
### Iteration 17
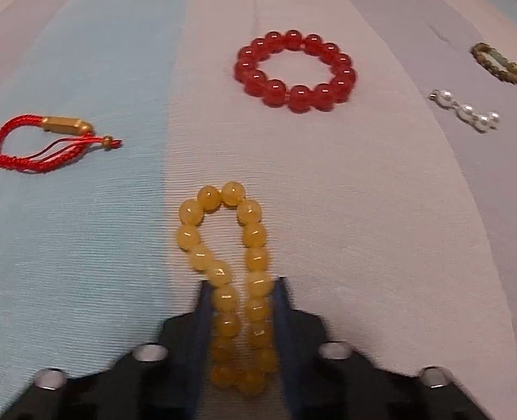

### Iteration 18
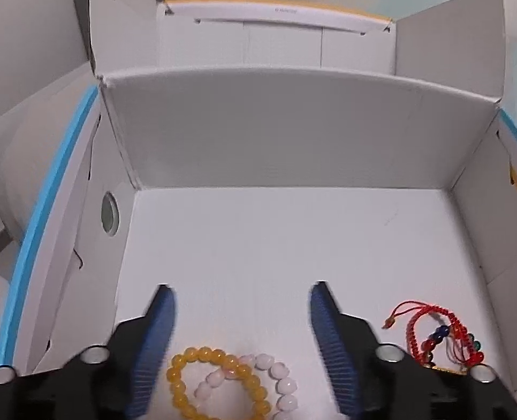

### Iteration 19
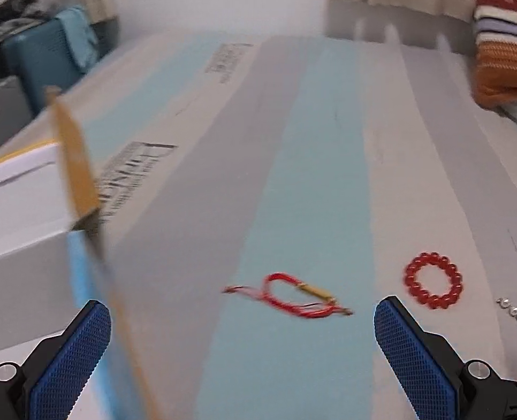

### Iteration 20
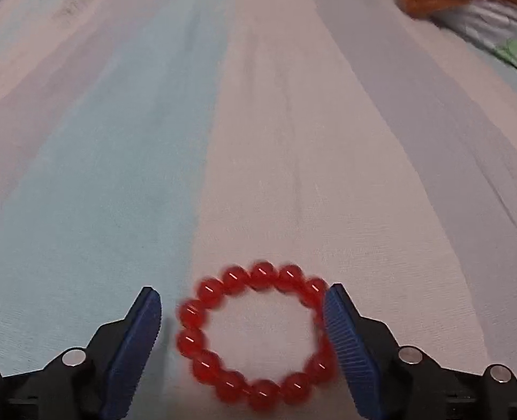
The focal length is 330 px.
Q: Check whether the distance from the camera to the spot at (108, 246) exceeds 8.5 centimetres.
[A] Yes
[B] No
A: [A] Yes
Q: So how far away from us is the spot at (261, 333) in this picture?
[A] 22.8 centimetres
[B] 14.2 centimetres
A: [B] 14.2 centimetres
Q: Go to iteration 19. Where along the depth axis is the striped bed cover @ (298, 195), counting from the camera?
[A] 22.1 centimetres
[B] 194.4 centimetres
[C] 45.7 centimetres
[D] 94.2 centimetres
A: [C] 45.7 centimetres
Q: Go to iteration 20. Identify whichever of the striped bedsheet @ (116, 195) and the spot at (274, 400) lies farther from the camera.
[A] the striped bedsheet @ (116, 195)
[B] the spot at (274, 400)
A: [A] the striped bedsheet @ (116, 195)
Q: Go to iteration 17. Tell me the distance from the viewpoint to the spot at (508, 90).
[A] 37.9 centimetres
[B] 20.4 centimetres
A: [B] 20.4 centimetres
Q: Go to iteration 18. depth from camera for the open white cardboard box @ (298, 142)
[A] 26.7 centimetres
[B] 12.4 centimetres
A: [A] 26.7 centimetres
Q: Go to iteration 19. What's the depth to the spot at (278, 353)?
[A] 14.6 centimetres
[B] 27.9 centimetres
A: [B] 27.9 centimetres
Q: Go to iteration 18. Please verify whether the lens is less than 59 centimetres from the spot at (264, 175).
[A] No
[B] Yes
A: [B] Yes
